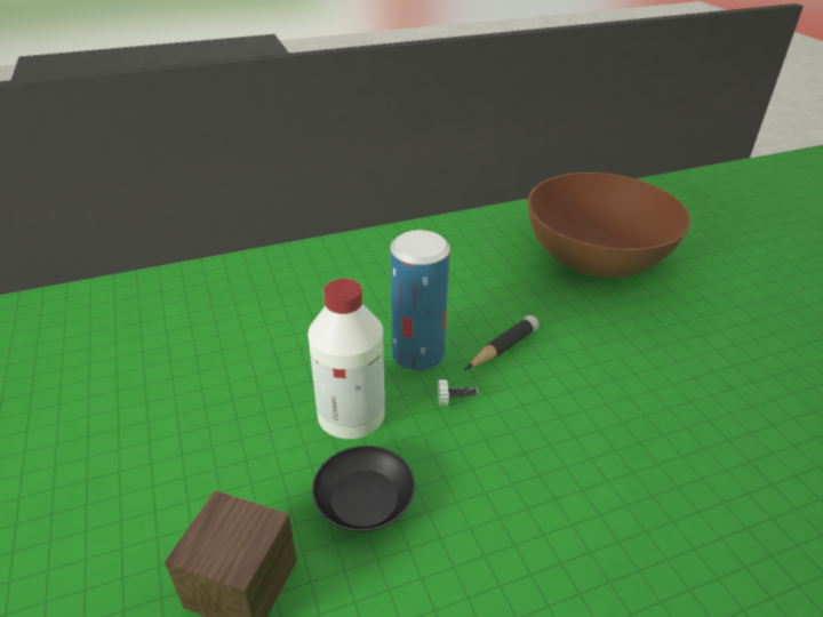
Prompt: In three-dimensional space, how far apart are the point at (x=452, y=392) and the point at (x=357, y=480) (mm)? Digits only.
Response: 123

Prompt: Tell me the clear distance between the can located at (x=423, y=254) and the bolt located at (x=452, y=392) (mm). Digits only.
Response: 29

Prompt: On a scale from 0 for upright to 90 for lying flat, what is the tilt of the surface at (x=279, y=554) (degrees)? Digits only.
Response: 0

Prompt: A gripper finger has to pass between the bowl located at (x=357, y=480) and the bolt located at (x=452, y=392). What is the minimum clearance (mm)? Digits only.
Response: 77

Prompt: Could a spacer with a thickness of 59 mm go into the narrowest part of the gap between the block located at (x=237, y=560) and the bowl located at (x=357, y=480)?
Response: No.

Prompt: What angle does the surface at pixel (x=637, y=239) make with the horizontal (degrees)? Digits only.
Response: 39

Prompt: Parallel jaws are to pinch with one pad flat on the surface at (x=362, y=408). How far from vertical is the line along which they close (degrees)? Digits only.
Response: 90

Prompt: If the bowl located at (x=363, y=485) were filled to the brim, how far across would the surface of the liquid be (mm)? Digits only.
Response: 77

